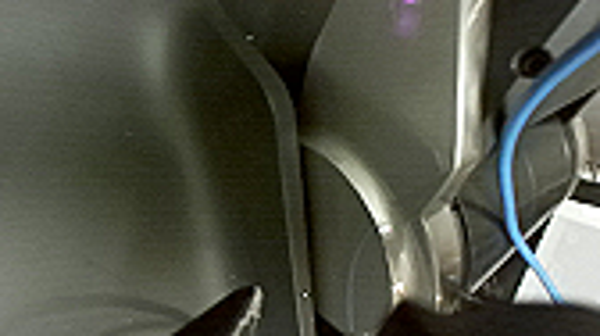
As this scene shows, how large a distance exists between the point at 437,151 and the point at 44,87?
14.4 centimetres

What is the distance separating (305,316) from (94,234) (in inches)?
4.28

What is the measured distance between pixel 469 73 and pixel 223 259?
0.454 feet

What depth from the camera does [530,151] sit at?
157 mm

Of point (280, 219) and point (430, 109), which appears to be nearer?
point (430, 109)

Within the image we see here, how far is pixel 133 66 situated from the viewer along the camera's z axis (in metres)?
0.14

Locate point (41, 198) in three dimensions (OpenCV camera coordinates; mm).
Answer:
(-100, 8, 124)

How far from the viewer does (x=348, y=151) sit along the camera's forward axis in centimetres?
12.8

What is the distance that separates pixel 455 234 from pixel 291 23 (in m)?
0.16

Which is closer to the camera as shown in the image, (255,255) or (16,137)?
(16,137)

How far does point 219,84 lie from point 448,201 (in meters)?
0.10

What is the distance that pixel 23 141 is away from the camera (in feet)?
0.39

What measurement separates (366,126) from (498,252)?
9.1 centimetres

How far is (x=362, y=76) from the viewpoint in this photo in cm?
11.6

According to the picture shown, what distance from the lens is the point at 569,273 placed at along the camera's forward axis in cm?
93.5

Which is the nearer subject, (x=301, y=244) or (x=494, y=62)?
(x=494, y=62)

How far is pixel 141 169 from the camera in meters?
0.14

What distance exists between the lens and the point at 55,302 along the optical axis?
0.13m

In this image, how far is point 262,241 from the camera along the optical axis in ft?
0.52

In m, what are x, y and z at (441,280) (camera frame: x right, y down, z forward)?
(0.055, 0.039, 0.120)

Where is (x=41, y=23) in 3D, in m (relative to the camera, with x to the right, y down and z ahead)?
(-0.094, -0.057, 0.117)
